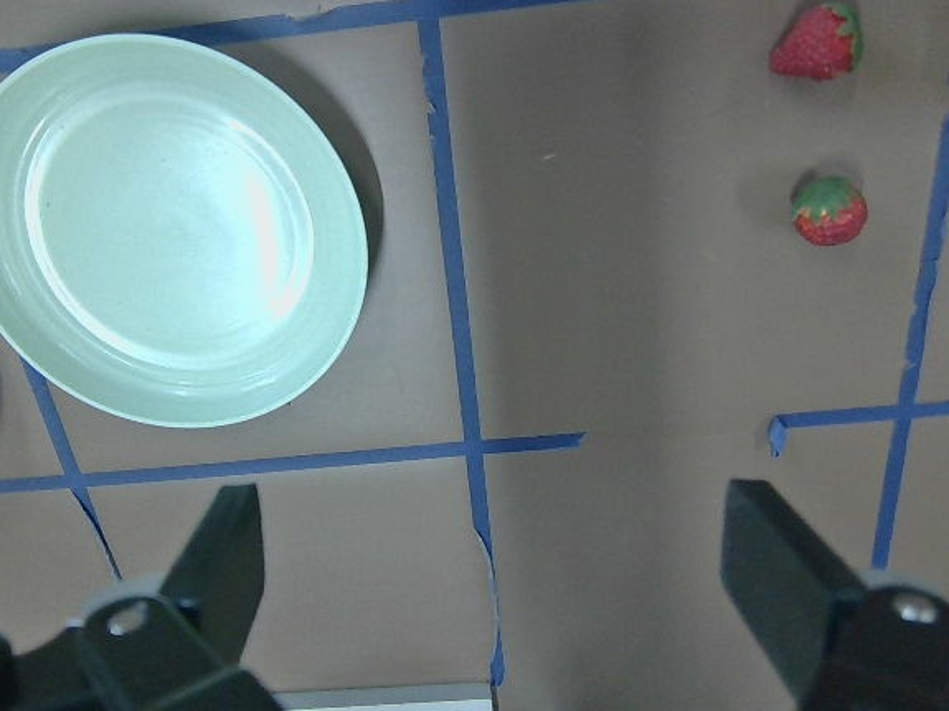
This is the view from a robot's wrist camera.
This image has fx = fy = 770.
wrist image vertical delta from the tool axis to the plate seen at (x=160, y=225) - up by 3.5 cm
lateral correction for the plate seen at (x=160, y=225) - left
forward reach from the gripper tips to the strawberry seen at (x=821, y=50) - 19.0 cm
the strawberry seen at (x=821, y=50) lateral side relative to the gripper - right
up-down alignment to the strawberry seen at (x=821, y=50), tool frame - up by 11.2 cm
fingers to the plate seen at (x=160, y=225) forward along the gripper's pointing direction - 23.0 cm
